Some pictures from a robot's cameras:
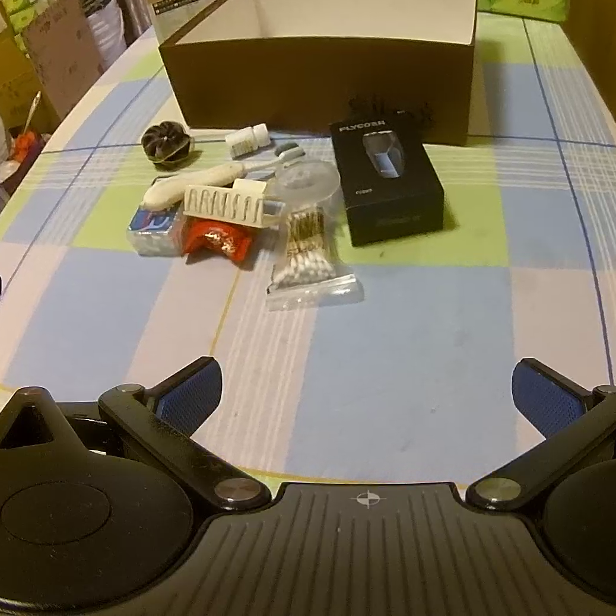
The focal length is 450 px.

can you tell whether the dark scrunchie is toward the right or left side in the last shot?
left

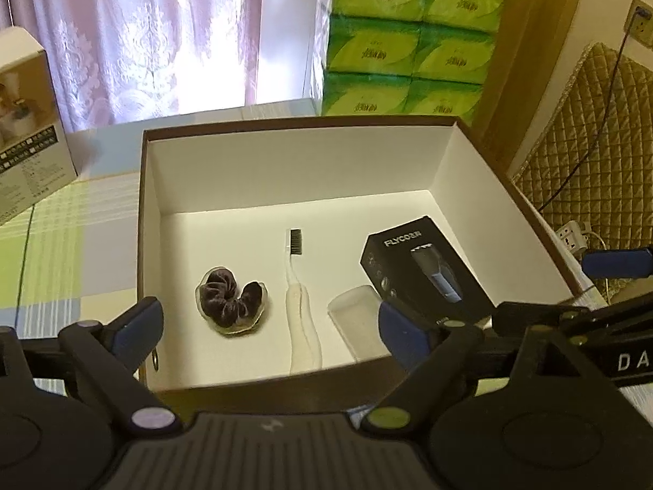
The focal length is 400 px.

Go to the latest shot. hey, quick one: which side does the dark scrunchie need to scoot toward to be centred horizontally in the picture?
right

